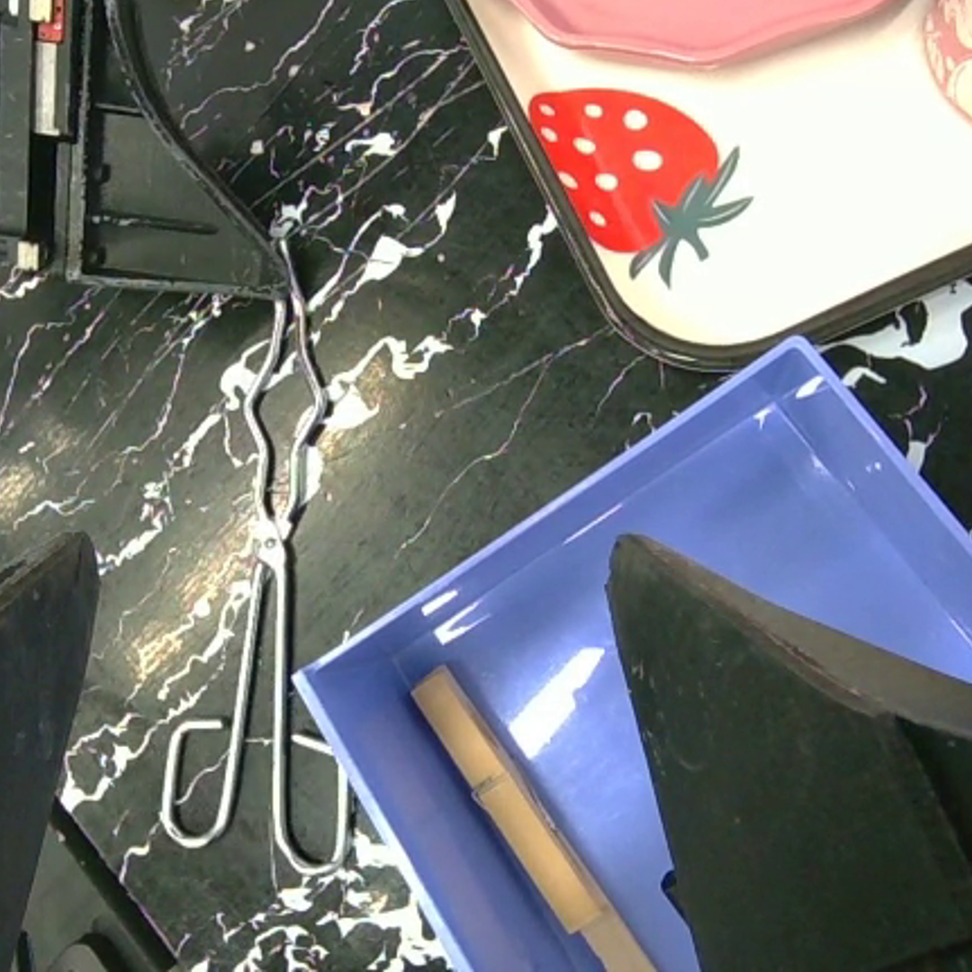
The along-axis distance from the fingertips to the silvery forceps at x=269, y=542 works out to 11.2cm.
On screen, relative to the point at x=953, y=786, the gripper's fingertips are higher.
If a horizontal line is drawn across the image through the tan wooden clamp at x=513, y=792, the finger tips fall above it.
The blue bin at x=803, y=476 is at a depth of 28.1cm.
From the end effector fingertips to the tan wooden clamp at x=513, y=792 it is 17.1cm.
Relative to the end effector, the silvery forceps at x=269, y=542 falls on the left.
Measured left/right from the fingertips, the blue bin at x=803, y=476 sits 14.4cm right.
